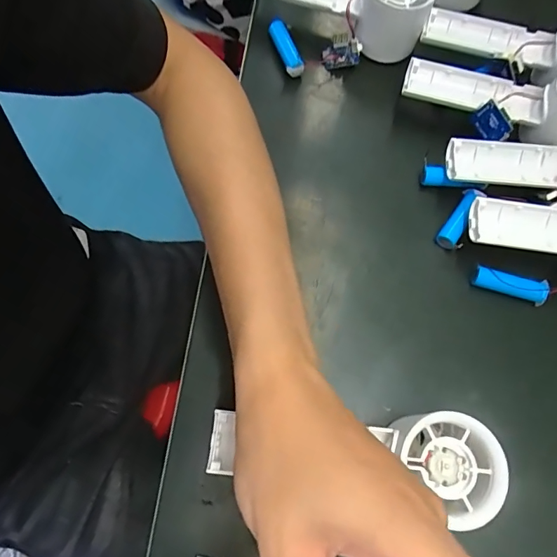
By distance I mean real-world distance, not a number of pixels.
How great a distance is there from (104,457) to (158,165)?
2.724ft

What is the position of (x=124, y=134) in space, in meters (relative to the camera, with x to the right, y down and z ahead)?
(-0.376, -0.352, 1.087)

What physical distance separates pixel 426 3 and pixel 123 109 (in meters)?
0.867

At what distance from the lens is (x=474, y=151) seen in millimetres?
333

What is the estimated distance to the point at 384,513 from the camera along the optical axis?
0.484 feet

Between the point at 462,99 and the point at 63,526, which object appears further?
the point at 63,526

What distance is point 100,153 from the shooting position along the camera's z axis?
1124mm

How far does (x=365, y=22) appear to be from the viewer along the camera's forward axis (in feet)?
1.193

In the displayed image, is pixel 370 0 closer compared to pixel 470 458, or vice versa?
pixel 470 458

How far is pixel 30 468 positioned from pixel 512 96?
518 mm

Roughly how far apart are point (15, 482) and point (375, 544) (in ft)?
1.290

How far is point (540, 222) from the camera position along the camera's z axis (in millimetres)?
318

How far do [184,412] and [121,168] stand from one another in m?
0.985

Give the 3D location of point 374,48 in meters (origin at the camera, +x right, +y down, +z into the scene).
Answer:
(0.084, -0.201, 0.388)

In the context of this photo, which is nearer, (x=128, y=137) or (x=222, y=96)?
(x=222, y=96)

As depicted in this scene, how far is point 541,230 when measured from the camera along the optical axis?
1.048ft

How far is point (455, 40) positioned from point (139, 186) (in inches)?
37.51

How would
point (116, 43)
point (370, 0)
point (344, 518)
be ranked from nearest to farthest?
point (344, 518) < point (116, 43) < point (370, 0)

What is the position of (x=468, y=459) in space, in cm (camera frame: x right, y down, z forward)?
(10.4, 9.9, 24.2)

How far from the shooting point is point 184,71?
0.945 ft

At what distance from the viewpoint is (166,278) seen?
1.668 ft

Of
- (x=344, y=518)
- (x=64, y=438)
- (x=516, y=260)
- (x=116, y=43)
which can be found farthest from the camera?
(x=64, y=438)

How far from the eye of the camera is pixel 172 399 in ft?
1.960
